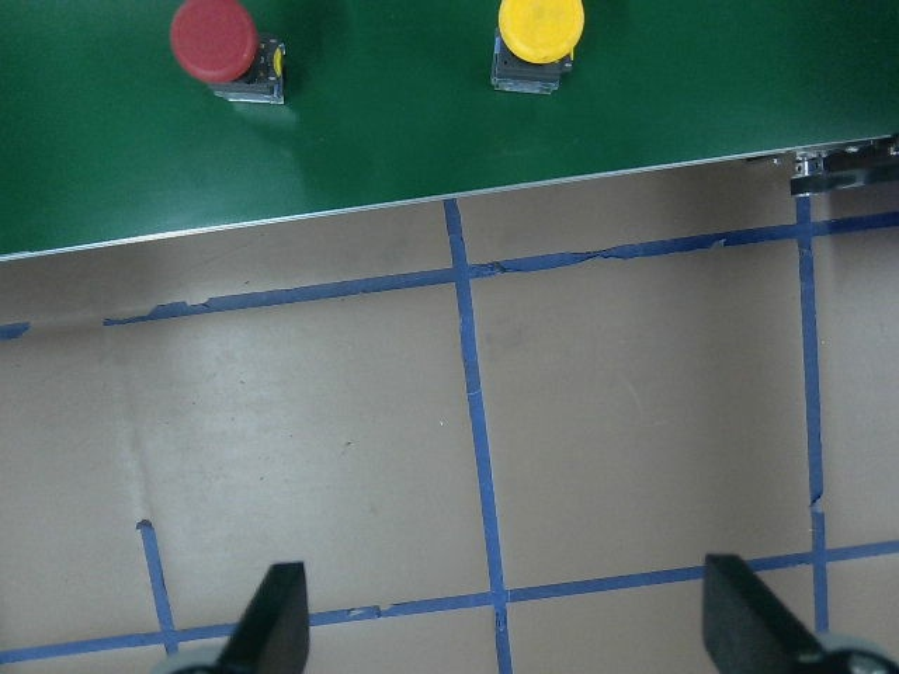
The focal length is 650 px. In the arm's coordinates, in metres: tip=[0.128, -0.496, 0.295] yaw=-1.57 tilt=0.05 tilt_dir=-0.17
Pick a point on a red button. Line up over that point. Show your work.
Red button: pixel (214, 35)
Going straight down, the gripper lands at: (467, 391)
Offset right in the picture: about -0.122 m
Offset up in the picture: about 0.197 m
Picture right, in the arm's axes = (cos(yaw), sin(yaw)) = (cos(-1.57), sin(-1.57)) = (0.001, -1.000)
Picture up, in the arm's axes = (-sin(yaw), cos(yaw)) = (1.000, 0.001)
Move = offset right * picture right + offset up * picture up = -0.122 * (0.001, -1.000) + 0.197 * (1.000, 0.001) = (0.197, 0.122) m
New position = tip + move = (0.128, -0.496) + (0.197, 0.122) = (0.325, -0.374) m
Length of the move = sqrt(0.197^2 + 0.122^2) = 0.232 m
Lined up already (within 0.02 m)? 0.232 >= 0.02, so no
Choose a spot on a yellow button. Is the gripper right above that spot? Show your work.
Yellow button: pixel (541, 31)
Going straight down, the gripper lands at: (467, 391)
Offset right in the picture: about 0.037 m
Offset up in the picture: about 0.197 m
Picture right, in the arm's axes = (cos(yaw), sin(yaw)) = (cos(-1.57), sin(-1.57)) = (0.001, -1.000)
Picture up, in the arm's axes = (-sin(yaw), cos(yaw)) = (1.000, 0.001)
Move = offset right * picture right + offset up * picture up = 0.037 * (0.001, -1.000) + 0.197 * (1.000, 0.001) = (0.197, -0.037) m
New position = tip + move = (0.128, -0.496) + (0.197, -0.037) = (0.325, -0.533) m
Length of the move = sqrt(0.197^2 + (-0.037)^2) = 0.200 m
Lined up (within 0.02 m)? 0.200 >= 0.02, so no
